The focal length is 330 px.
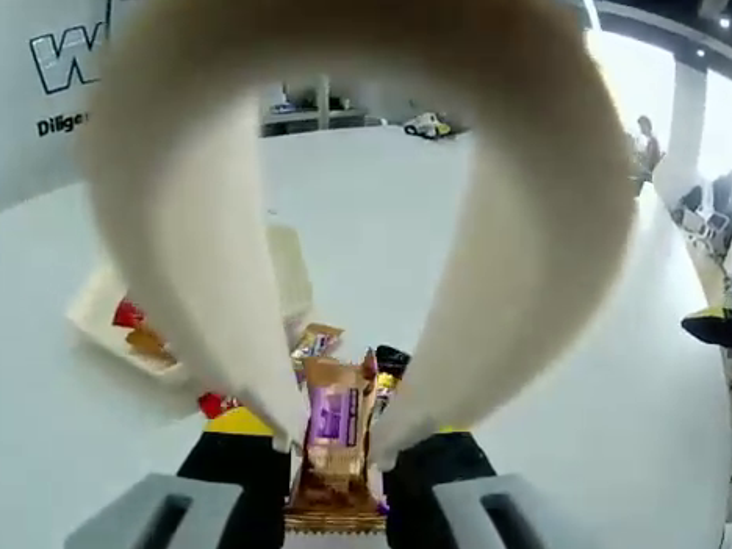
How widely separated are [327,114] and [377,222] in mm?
2095

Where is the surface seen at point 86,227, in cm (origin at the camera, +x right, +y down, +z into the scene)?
(-40.6, -6.4, 35.2)

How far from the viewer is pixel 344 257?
33.0 centimetres

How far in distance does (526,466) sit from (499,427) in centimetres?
3.2

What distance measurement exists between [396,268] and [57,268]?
0.394m

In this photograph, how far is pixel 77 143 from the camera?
1439 millimetres

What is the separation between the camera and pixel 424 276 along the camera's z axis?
310 millimetres

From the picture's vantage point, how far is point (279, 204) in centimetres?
44.2

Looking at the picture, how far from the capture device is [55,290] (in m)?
0.230

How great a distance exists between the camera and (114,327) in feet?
0.644

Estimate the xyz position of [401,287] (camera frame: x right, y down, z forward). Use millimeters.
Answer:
(31, 11, 292)

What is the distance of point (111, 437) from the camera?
0.439 feet

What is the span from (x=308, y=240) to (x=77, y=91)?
91.32 inches

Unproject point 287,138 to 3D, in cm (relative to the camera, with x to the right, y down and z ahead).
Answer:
(-23.2, -40.7, 91.0)

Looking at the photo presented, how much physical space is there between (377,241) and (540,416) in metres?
0.247

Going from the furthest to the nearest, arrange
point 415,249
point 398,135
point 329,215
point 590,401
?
point 398,135, point 329,215, point 415,249, point 590,401

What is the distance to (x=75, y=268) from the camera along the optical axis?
268 millimetres

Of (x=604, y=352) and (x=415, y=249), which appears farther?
(x=415, y=249)

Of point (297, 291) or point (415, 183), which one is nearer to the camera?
point (297, 291)

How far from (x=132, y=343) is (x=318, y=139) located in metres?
0.834

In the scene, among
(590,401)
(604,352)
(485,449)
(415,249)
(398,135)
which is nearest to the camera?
(485,449)

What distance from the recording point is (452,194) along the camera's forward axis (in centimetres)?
52.9
